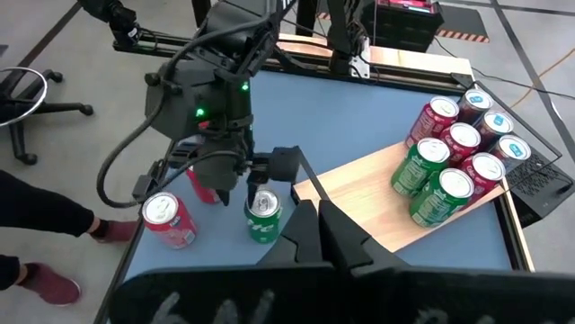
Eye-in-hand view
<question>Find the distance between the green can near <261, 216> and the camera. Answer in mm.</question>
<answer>It's roughly 464 millimeters from the lens.</answer>
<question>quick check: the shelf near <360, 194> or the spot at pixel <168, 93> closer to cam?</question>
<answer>The spot at pixel <168, 93>, I think.</answer>
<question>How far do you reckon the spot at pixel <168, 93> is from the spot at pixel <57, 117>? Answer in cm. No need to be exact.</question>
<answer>About 197 centimeters.</answer>
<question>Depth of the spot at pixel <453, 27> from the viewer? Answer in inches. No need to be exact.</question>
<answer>About 102 inches.</answer>
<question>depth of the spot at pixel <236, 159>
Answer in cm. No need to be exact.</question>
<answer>Maybe 37 centimeters.</answer>
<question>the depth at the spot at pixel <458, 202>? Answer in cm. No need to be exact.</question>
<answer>The camera is 45 centimeters from the spot at pixel <458, 202>.</answer>
